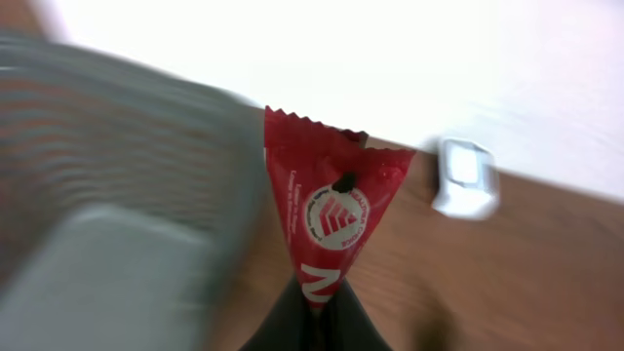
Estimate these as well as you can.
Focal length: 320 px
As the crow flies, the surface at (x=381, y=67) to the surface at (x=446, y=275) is 36.8 centimetres.
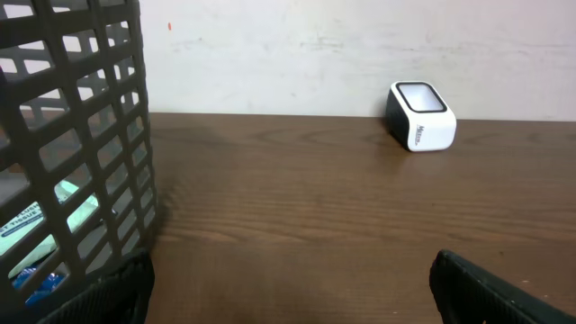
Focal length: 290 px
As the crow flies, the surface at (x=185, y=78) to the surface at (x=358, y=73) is 34.1 centimetres.
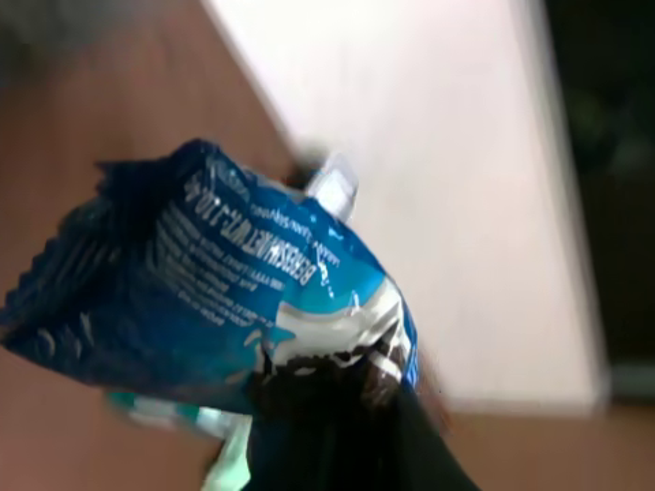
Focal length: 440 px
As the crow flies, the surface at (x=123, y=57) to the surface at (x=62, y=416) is 35.1 centimetres.
